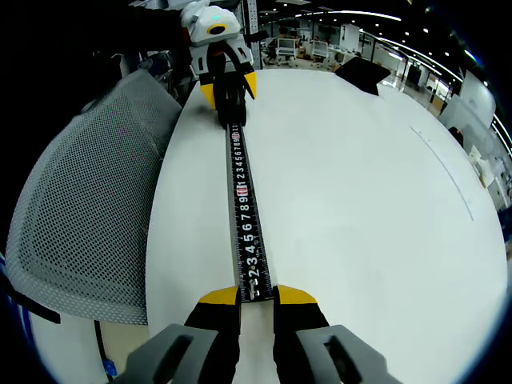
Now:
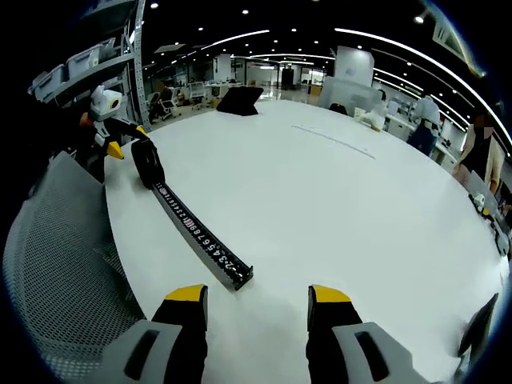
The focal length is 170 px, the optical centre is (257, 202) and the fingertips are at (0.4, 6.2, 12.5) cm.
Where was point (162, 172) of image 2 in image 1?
[243, 114]
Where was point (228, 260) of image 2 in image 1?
[256, 266]
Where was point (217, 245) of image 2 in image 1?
[256, 239]
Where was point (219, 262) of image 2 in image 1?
[246, 262]
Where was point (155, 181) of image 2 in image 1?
[232, 121]
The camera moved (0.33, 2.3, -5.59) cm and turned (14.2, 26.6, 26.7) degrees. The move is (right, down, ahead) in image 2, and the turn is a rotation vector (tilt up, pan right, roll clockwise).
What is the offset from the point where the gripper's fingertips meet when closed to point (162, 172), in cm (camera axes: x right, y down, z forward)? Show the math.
In image 1: (243, 114)
Lens distortion: too large to triangulate
Depth by eye ≈ 27.1 cm
Right of the camera ≈ -17.4 cm
Down from the camera ≈ -5.5 cm
Offset = (right, down, depth) − fingertips = (-17.4, -5.5, 27.1) − (0.4, 6.2, 12.5) = (-17.8, -11.7, 14.6) cm
Between the fingers? no
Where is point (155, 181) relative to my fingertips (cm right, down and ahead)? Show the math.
In image 1: (232, 121)
Lens distortion: too large to triangulate
Depth by eye ≈ 26.6 cm
Right of the camera ≈ -18.4 cm
Down from the camera ≈ -3.8 cm
Offset = (right, down, depth) − fingertips = (-18.4, -3.8, 26.6) − (0.4, 6.2, 12.5) = (-18.8, -10.0, 14.1) cm
Between the fingers? no
